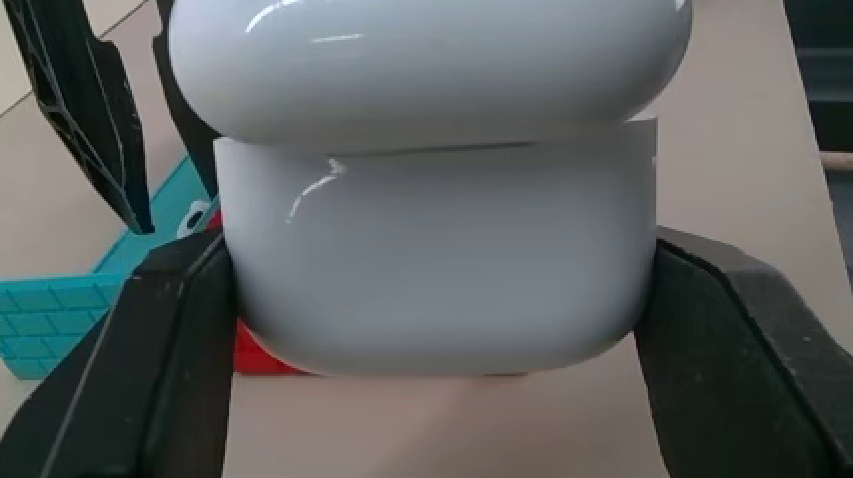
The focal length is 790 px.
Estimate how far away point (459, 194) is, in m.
0.082
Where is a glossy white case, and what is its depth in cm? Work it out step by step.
Location: (433, 140)
Opposite edges: (217, 173), (656, 134)
Size in the image = √((656 − 217)² + (173 − 134)²) = 441 px
Real size ≈ 4.7 cm
Depth = focal length × real size / size in the image = 790 × 4.7 / 441 = 8.4 cm
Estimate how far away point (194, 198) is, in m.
0.266
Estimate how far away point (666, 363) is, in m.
0.086
